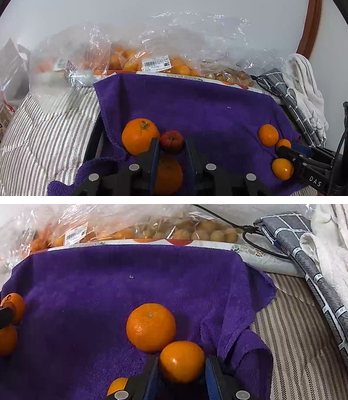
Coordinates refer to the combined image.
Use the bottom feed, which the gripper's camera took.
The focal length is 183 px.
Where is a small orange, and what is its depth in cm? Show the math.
Position in the image: (181, 361)
Opposite edges: (159, 358), (204, 365)
Size in the image = √((204 − 159)² + (365 − 358)²) = 46 px
Real size ≈ 2.9 cm
Distance = focal length × real size / size in the image = 183 × 2.9 / 46 = 11.5 cm
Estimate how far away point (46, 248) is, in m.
0.27
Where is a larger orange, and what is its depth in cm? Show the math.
Position in the image: (151, 326)
Opposite edges: (131, 343), (170, 312)
Size in the image = √((170 − 131)² + (343 − 312)²) = 50 px
Real size ≈ 3.9 cm
Distance = focal length × real size / size in the image = 183 × 3.9 / 50 = 14.3 cm
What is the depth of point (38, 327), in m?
0.17
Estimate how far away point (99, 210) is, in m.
0.26
